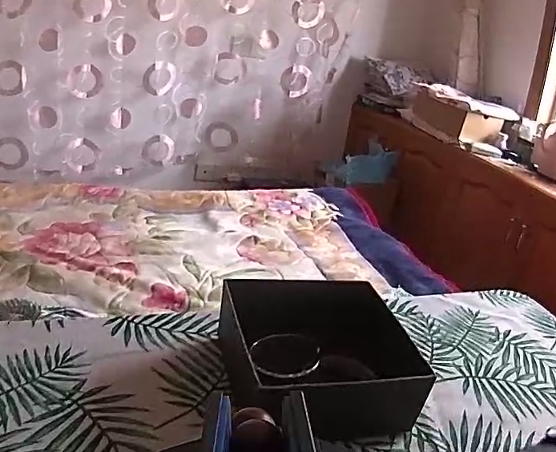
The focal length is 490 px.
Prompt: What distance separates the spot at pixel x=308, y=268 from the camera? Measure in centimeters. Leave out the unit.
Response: 119.8

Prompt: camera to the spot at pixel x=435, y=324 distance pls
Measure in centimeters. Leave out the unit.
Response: 49.2

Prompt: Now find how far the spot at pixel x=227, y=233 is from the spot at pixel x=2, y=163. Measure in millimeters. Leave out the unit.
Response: 1224

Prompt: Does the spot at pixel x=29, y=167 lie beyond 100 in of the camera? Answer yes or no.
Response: no

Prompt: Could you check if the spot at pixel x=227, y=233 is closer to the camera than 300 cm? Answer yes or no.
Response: yes

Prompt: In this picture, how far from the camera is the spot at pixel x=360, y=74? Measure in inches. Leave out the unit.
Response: 94.3

